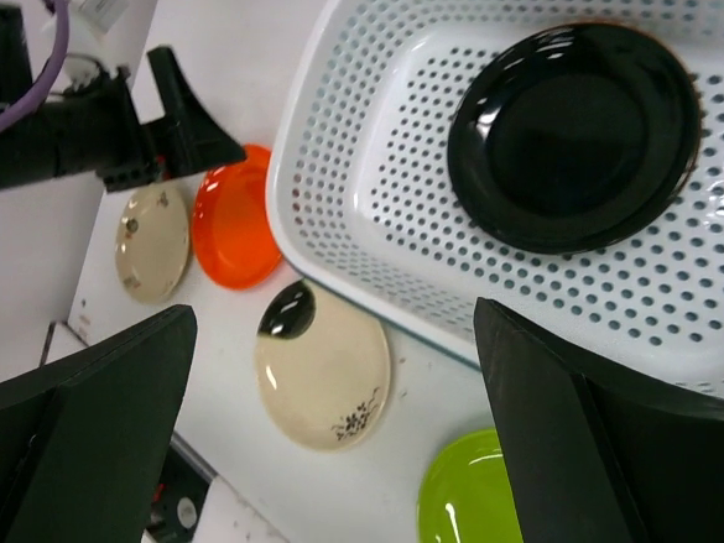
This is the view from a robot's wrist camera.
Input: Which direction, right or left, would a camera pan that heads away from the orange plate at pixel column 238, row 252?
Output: Right
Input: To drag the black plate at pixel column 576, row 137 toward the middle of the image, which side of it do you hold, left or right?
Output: Left
